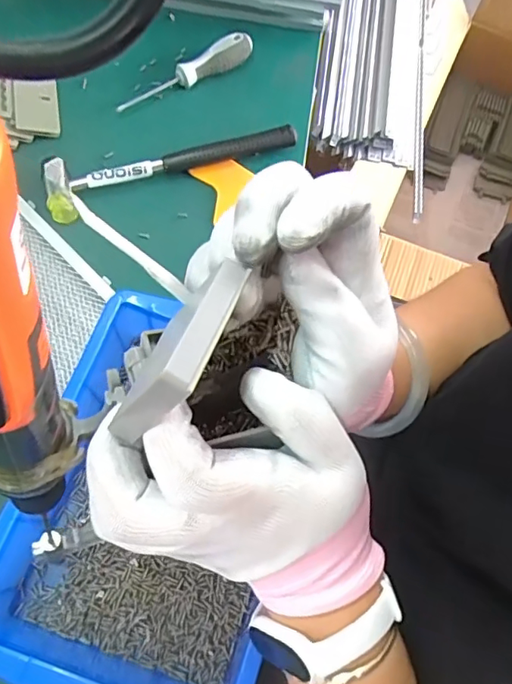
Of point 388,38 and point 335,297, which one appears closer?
point 335,297

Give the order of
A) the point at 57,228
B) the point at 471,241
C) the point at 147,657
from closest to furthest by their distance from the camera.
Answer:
the point at 147,657 → the point at 57,228 → the point at 471,241

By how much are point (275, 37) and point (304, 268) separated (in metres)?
0.493

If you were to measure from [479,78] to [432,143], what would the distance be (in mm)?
204

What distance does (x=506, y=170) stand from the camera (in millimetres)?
1188

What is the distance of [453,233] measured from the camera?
45.05 inches

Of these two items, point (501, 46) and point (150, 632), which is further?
point (501, 46)

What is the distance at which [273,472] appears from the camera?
213mm

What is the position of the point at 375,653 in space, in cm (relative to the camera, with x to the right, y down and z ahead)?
(5.6, 14.7, 25.4)

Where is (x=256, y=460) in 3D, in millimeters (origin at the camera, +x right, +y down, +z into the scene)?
(0, 47, 211)

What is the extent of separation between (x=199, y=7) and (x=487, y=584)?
0.603 metres

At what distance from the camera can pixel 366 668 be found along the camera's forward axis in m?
0.251

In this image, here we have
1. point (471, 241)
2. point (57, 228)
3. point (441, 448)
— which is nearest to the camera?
point (441, 448)

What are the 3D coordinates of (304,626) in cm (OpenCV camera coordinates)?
(2.3, 13.4, 25.4)

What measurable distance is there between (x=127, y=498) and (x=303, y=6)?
0.558 m

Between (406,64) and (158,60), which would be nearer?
(158,60)

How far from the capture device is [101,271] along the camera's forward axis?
18.62 inches

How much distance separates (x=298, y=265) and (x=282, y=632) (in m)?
0.173

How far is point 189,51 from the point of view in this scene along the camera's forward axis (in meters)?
0.580

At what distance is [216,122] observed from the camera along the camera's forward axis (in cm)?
57.9

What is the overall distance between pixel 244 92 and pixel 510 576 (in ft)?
1.724

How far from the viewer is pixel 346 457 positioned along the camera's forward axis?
9.27 inches

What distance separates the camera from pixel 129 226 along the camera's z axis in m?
0.493
